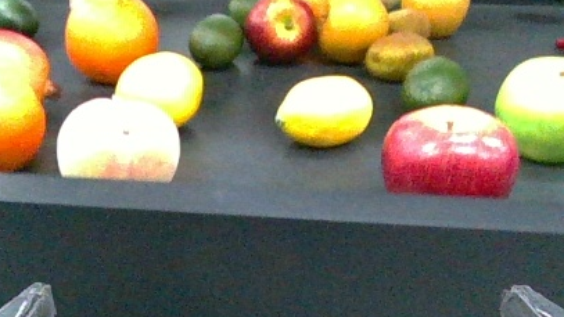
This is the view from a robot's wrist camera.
Input: Which side of the red apple at pixel 445,148 would you tap to send it toward the middle of the picture, right or left?
Output: right
Input: Suppose the red apple at pixel 445,148 is pushed on its left side, camera view. Does it slide toward the green apple at pixel 556,100?
Output: yes
Input: If you had to nudge the green apple at pixel 556,100 out of the gripper's reach, which direction, right or left, in the camera frame would you nudge it?
Output: right
